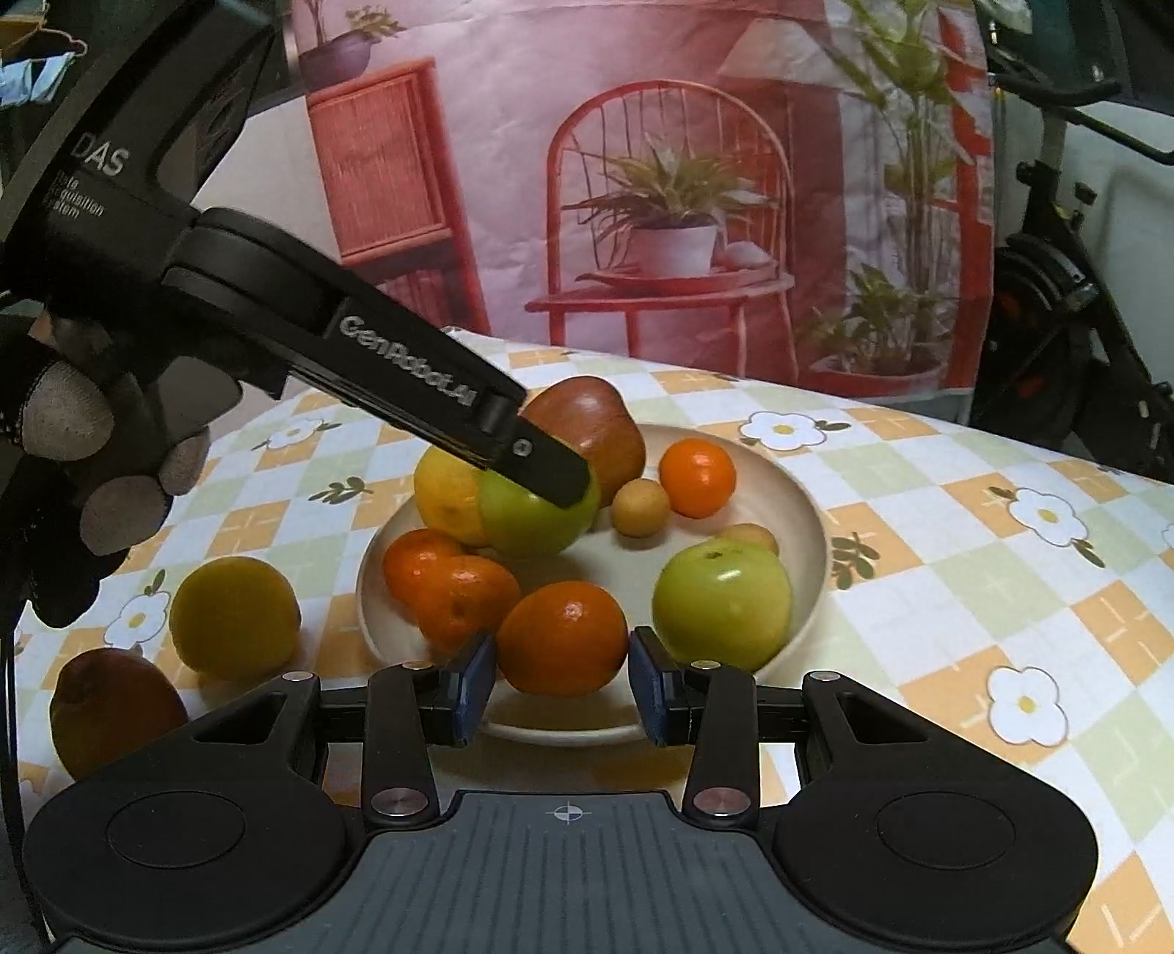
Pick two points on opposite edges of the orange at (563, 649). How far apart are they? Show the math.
True size ≈ 3.0 cm
Endpoints: (555, 582), (569, 697)
Size in the image = √((569 - 555)² + (697 - 582)²) = 116 px
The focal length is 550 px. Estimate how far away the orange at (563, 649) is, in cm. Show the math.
Distance from the camera = focal length · true size / size in the image = 550 · 3.0 / 116 = 14.2 cm
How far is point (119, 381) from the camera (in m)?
0.096
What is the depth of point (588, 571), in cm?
23.7
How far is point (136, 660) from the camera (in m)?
0.164
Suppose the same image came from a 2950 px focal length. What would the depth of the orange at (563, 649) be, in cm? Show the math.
Distance from the camera = focal length · true size / size in the image = 2950 · 3.0 / 116 = 76.3 cm
